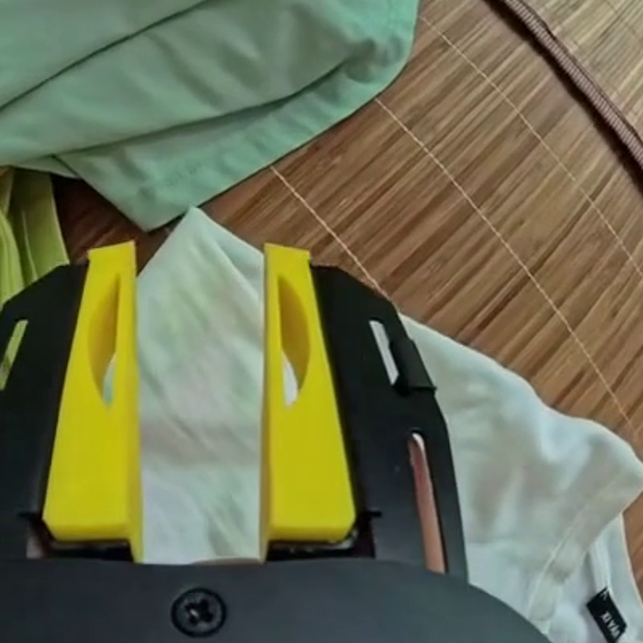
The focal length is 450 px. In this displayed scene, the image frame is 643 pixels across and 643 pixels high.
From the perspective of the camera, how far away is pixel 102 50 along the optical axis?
6.00 inches

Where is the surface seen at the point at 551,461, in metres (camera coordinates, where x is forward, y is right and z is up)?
(0.216, 0.120, -0.071)

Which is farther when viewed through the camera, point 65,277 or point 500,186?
point 500,186

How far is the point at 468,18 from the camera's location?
0.770 ft

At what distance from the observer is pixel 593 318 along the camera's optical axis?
0.243 meters

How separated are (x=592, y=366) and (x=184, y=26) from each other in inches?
10.84

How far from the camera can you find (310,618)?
5.0cm

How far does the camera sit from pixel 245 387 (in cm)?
20.9

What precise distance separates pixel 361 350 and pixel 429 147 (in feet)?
0.586

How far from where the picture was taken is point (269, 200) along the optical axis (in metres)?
0.222

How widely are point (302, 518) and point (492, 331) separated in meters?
0.196

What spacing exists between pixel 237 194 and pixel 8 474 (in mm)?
187

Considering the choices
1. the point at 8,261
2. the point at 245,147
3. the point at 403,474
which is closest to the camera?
the point at 403,474

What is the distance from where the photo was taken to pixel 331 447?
0.075 meters

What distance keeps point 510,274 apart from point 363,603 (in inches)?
8.51

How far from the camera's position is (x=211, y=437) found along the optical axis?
20.9 cm

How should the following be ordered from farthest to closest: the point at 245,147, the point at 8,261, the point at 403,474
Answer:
the point at 245,147, the point at 8,261, the point at 403,474

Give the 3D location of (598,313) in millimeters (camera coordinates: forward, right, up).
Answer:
(243, 162, 1)

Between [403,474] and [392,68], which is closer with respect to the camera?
[403,474]

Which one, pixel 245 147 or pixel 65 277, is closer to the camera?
pixel 65 277

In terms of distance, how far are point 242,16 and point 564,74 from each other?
204 mm

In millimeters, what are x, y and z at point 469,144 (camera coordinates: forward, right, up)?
(234, 85, 94)

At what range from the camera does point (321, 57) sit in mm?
200
